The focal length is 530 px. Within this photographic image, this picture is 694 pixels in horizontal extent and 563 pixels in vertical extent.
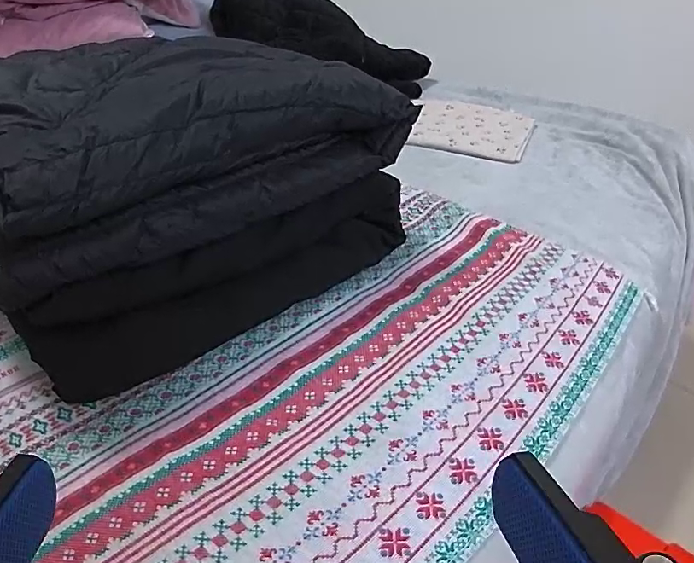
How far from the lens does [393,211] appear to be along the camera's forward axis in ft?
1.408

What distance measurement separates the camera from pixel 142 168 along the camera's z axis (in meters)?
0.253

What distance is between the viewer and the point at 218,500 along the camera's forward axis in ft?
0.798

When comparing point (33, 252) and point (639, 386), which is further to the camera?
point (639, 386)

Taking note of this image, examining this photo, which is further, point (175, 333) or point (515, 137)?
point (515, 137)

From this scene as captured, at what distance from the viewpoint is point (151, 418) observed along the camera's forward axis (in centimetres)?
28.7

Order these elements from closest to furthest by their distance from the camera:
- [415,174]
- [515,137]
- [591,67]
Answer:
[415,174] < [515,137] < [591,67]

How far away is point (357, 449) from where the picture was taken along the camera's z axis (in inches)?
10.86

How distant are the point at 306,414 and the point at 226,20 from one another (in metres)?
0.776

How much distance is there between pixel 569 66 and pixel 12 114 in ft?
4.552

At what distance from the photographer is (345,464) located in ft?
0.874

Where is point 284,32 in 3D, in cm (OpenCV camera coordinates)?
(-9.4, -42.0, 80.6)

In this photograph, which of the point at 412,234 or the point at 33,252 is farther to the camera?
the point at 412,234

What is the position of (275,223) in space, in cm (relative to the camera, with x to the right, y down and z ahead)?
(-4.8, -3.9, 34.7)

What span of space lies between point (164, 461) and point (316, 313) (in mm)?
156

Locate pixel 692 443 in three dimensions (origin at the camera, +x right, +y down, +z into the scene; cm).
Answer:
(67.6, 29.3, 80.8)

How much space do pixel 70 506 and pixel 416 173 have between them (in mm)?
506

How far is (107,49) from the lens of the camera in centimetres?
38.1

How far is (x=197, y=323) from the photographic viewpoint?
33.3cm

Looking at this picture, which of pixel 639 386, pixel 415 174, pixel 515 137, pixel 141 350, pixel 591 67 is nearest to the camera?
pixel 141 350

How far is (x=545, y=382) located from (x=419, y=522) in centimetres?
13.7

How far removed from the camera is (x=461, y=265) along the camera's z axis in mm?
434

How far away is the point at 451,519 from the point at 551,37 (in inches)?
54.96
